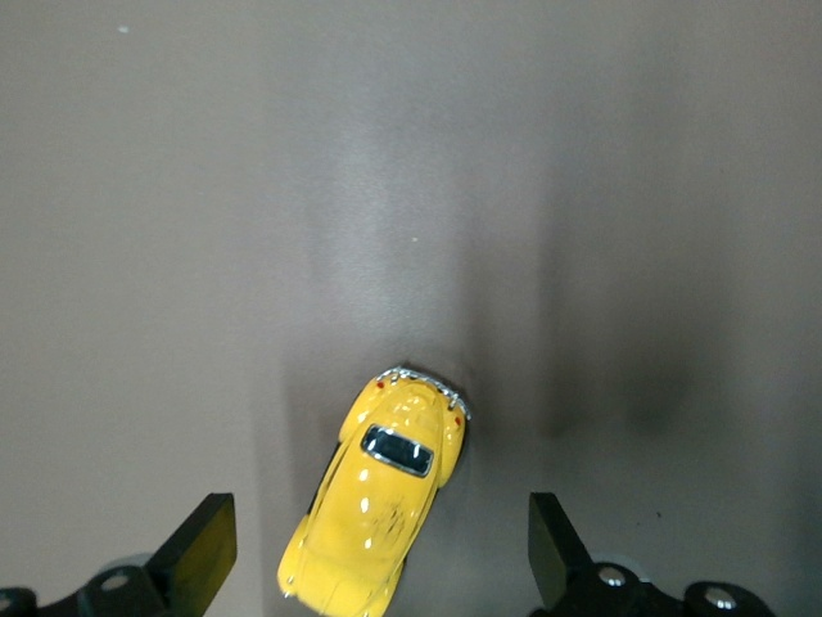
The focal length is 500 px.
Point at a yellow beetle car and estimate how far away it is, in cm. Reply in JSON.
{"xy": [403, 427], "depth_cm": 17.5}
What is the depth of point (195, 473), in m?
0.22
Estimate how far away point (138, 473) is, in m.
0.22
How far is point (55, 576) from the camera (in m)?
0.23
